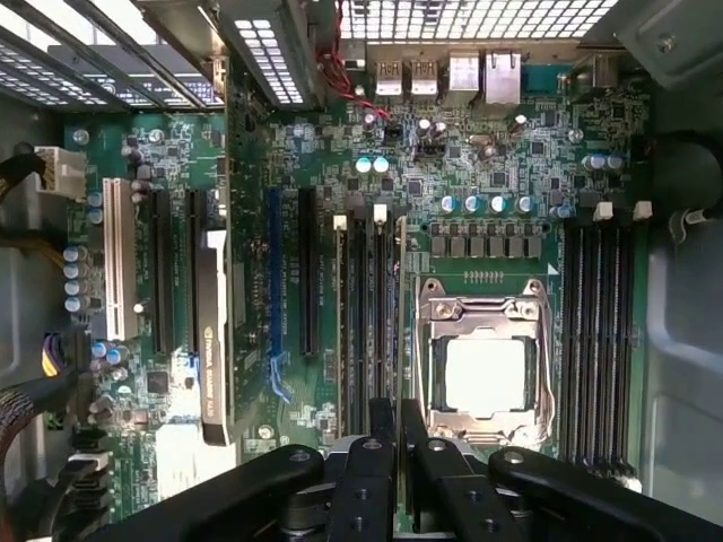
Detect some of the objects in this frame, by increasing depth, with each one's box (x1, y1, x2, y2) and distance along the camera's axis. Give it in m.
- black cable bundle: [0, 369, 77, 542], 0.178 m
- red wire: [317, 0, 390, 119], 0.219 m
- green computer motherboard: [66, 64, 651, 521], 0.223 m
- white PCI slot: [103, 178, 138, 340], 0.230 m
- black PCIe slot: [185, 190, 207, 353], 0.234 m
- black PCIe slot: [149, 190, 174, 355], 0.237 m
- black PCIe slot: [612, 230, 635, 467], 0.238 m
- black PCIe slot: [336, 227, 352, 436], 0.239 m
- black RAM slot: [298, 187, 320, 356], 0.240 m
- silver CPU socket: [415, 278, 555, 449], 0.241 m
- black RAM slot: [373, 224, 390, 397], 0.241 m
- blue PCIe slot: [267, 187, 290, 403], 0.241 m
- black PCIe slot: [349, 219, 369, 434], 0.245 m
- black RAM slot: [559, 227, 582, 462], 0.245 m
- black RAM slot: [572, 228, 589, 464], 0.247 m

